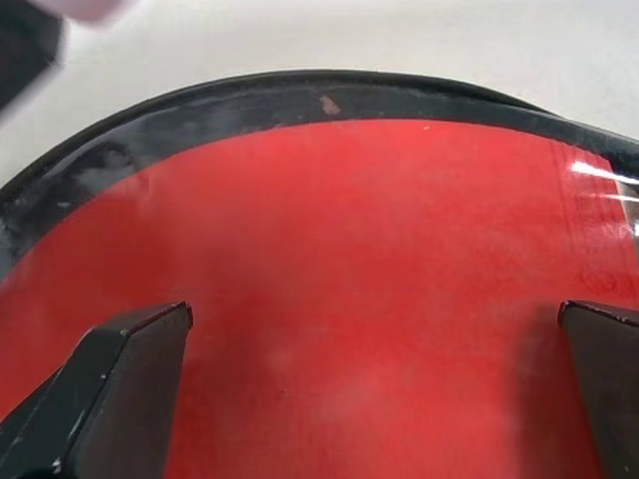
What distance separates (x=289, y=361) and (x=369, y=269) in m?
0.026

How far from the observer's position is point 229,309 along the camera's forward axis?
0.380ft

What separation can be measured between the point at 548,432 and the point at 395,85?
87 mm

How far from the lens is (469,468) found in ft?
0.308

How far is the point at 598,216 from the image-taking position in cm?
11.8

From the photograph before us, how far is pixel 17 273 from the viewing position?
0.124 metres

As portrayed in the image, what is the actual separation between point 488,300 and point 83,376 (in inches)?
3.06

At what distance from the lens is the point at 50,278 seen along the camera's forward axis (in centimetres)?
12.4

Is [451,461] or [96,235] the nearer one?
[451,461]

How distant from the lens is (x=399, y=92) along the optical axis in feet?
0.455

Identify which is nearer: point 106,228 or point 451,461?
point 451,461

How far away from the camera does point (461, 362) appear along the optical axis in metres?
0.106

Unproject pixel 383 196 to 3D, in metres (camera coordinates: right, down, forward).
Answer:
(0.015, -0.010, 0.128)

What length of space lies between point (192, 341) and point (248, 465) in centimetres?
2.8

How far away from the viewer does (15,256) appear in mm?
125

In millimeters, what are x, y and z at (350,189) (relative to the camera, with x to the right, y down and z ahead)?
(7, -11, 130)

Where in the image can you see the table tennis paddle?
[333, 228]
